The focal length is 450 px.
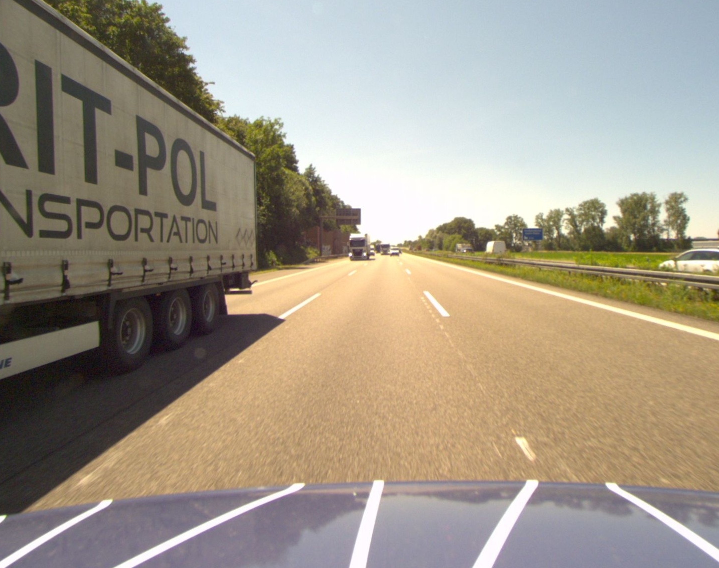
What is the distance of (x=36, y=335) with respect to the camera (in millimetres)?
5159

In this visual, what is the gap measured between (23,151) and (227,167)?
5.48m

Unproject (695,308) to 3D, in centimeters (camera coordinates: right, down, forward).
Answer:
(845, 60, 1109)

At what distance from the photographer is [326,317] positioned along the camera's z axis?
1118cm

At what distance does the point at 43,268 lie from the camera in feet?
14.6

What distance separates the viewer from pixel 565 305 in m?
12.2

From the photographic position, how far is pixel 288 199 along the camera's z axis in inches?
2132

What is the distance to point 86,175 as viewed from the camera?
5.03 m

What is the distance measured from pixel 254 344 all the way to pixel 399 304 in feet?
19.5

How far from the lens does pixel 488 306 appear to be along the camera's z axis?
1241 centimetres

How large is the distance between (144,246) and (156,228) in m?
0.42

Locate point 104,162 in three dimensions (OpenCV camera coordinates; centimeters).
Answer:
(-296, -142, 534)

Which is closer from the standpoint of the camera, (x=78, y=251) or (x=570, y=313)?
(x=78, y=251)

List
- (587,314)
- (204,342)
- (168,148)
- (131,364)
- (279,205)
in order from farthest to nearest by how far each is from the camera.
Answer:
(279,205), (587,314), (204,342), (168,148), (131,364)

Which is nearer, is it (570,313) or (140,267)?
(140,267)

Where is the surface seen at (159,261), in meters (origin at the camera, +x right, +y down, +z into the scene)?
(-2.87, -0.33, 6.65)

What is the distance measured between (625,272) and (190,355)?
14.0 meters

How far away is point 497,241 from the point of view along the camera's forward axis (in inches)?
2528

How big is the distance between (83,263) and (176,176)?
259 cm

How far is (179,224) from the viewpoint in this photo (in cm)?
726

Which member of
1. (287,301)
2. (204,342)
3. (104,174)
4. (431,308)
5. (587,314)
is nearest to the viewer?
(104,174)

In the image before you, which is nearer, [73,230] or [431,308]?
[73,230]

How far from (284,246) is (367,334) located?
52.8 metres
